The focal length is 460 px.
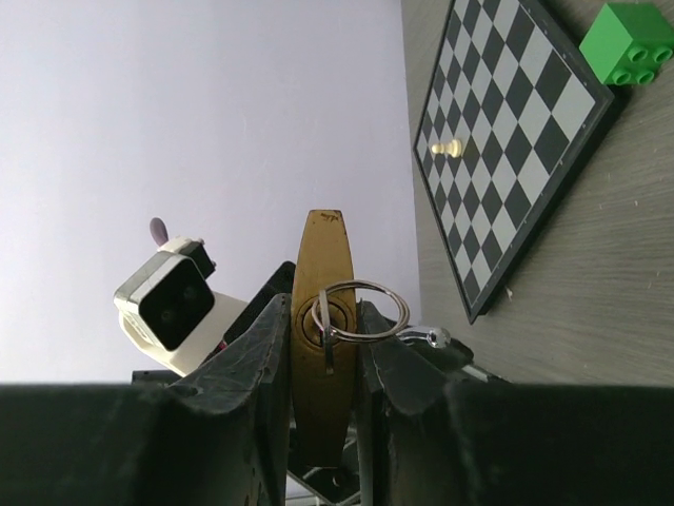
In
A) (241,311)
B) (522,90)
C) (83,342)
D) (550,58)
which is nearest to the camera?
(241,311)

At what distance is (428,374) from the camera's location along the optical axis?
84 mm

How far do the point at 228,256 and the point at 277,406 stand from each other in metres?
0.76

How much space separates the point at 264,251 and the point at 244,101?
11.13 inches

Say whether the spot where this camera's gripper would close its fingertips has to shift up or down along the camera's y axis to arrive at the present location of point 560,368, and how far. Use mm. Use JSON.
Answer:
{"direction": "down", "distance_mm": 85}

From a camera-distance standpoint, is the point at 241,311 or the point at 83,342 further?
the point at 83,342

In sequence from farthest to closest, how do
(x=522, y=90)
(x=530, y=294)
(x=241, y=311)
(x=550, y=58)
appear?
1. (x=530, y=294)
2. (x=522, y=90)
3. (x=550, y=58)
4. (x=241, y=311)

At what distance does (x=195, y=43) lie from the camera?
0.84 meters

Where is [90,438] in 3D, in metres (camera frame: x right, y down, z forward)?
(-0.018, 0.013, 0.033)

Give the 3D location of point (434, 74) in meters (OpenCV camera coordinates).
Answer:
(0.131, -0.240, 0.612)

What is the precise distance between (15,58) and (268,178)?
494mm

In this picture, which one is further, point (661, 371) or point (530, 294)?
point (530, 294)

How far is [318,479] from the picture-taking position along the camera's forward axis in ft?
0.73

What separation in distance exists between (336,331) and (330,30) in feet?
2.92

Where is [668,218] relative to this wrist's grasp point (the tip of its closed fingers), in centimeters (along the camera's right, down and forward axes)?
(21.1, -3.9, 13.4)

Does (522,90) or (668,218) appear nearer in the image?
(668,218)

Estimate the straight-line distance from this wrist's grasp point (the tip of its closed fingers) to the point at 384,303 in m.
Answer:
0.74

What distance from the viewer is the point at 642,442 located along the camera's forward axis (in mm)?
32

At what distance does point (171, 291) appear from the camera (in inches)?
9.77

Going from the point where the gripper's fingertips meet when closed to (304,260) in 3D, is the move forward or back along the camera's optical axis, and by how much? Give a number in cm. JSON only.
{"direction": "back", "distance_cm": 2.7}

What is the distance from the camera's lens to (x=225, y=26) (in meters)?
0.85

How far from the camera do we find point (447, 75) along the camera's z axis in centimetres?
56.7

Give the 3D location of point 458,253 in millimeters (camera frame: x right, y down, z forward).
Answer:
(150, 1, 564)

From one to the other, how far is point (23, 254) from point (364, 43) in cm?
73.7

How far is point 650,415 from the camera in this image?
1.32 inches

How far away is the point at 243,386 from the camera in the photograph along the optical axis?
7.7 cm

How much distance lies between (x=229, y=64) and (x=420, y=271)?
520mm
